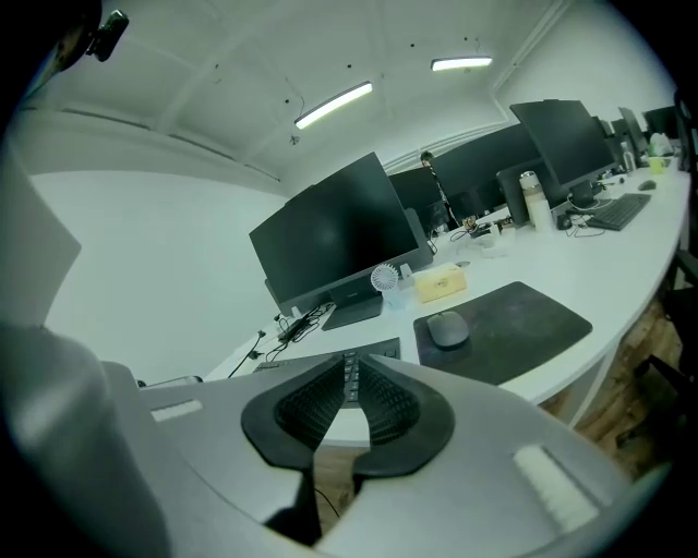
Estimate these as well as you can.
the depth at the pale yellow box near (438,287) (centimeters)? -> Somewhere near 37.2 centimeters.
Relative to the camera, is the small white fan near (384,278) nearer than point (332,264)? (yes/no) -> yes
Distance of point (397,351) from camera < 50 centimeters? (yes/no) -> yes
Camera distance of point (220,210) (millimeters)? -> Somewhere near 1653 millimeters.
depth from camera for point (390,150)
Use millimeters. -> The depth is 2622 millimeters.
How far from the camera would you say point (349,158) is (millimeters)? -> About 2850 millimeters from the camera.
